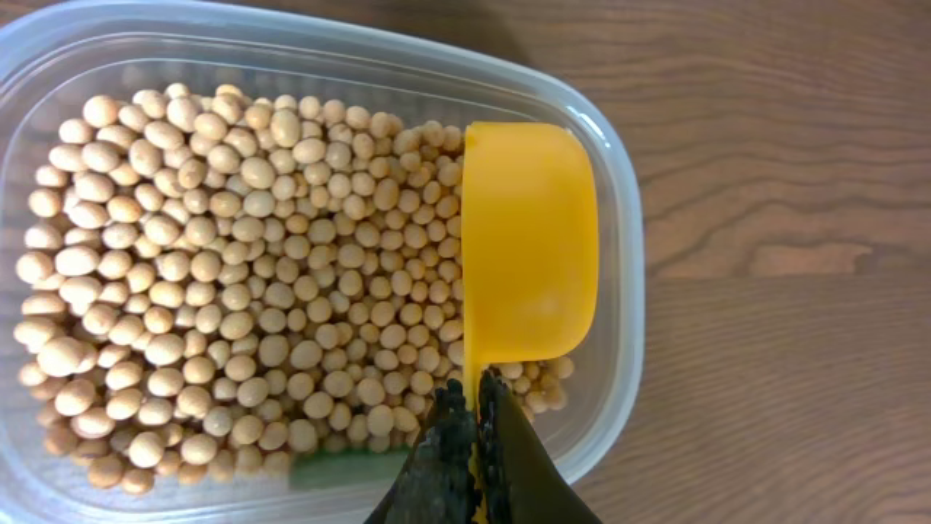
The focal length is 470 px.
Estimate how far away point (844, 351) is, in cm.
29.9
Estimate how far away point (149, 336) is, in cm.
10.8
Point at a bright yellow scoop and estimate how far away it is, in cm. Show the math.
Location: (528, 181)
Edge pixels: (463, 265), (597, 265)
Apparent span = 597 - 463 = 134 px
True span: about 3.0 cm
Depth = focal length * true span / apparent span = 470 * 3.0 / 134 = 10.5 cm
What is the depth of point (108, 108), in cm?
10.1
